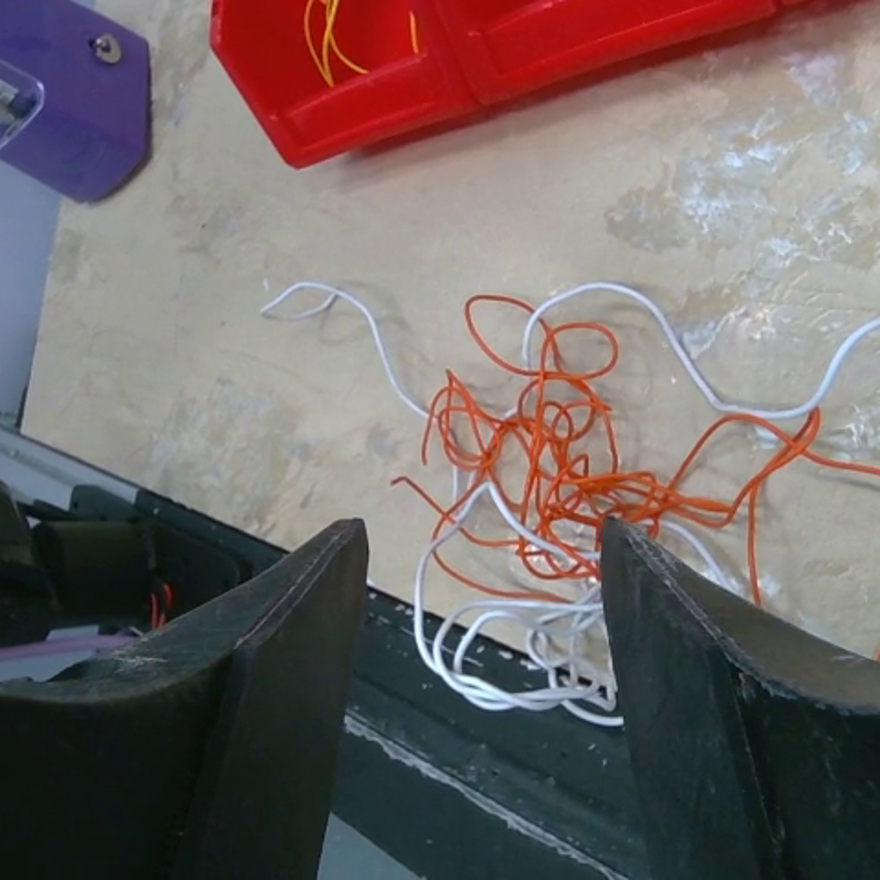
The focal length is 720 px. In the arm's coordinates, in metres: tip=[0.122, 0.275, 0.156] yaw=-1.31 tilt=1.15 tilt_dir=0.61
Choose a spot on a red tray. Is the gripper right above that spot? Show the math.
Red tray: at (484, 50)
Going straight down, the gripper lands at: (718, 547)
Offset right in the image ≈ -0.063 m
Offset up in the image ≈ 0.196 m
Image right, in the arm's axes = (cos(yaw), sin(yaw)) = (cos(-1.31), sin(-1.31)) = (0.258, -0.966)
Image up, in the arm's axes = (-sin(yaw), cos(yaw)) = (0.966, 0.258)
Move = offset right × image right + offset up × image up = -0.063 × (0.258, -0.966) + 0.196 × (0.966, 0.258) = (0.173, 0.111) m
New position = tip + move = (0.122, 0.275) + (0.173, 0.111) = (0.295, 0.386) m
Length of the move = √(0.173² + 0.111²) = 0.206 m
Lined up (within 0.02 m)? 0.206 ≥ 0.02, so no
